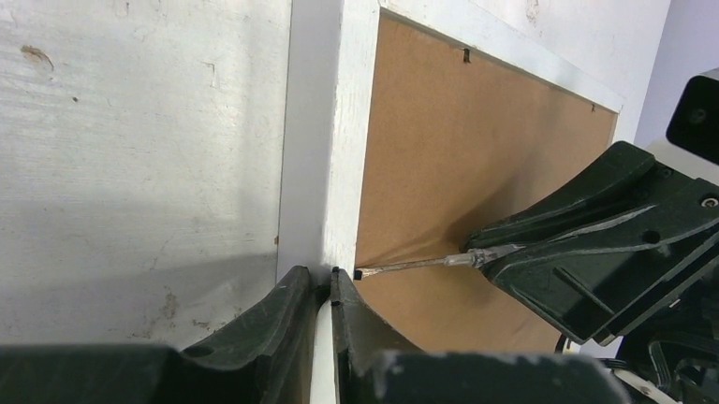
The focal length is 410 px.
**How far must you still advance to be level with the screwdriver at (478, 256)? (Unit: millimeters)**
43

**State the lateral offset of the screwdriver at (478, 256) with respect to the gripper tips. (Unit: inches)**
right 3.2

